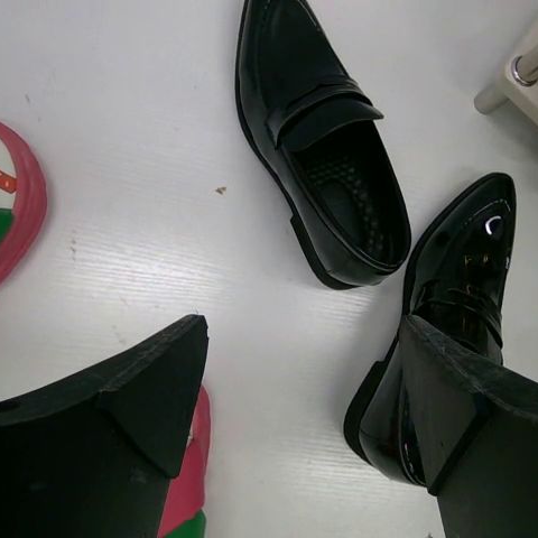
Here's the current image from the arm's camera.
the black loafer near (307, 117) distance from fingertips = 236 millimetres
the black shoe near (458, 262) forward offset from the fingertips along the tool axis = 172 millimetres
axial distance tip to the flip-flop near (0, 179) = 180 millimetres
